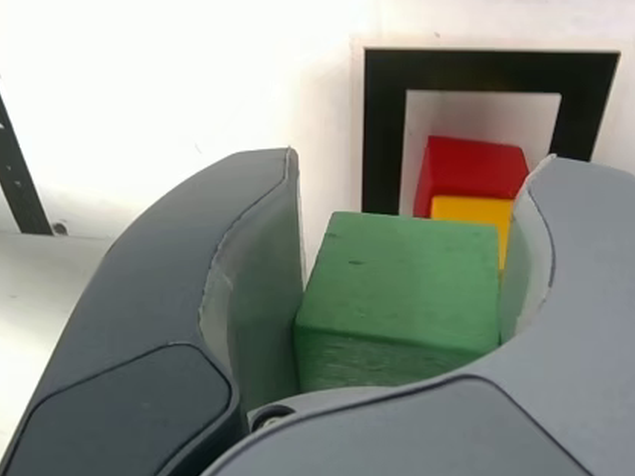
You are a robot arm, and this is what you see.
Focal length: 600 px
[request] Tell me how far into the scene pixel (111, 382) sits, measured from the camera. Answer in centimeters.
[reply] Approximately 7.1 cm.
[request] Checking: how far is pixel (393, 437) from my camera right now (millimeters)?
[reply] Approximately 59 mm.
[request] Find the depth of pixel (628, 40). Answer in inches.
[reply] Approximately 8.8 in.
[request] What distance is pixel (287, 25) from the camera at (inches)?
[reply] Approximately 9.2 in.
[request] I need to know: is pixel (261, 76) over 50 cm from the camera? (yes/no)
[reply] No.
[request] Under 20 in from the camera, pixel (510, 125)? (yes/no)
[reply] Yes.
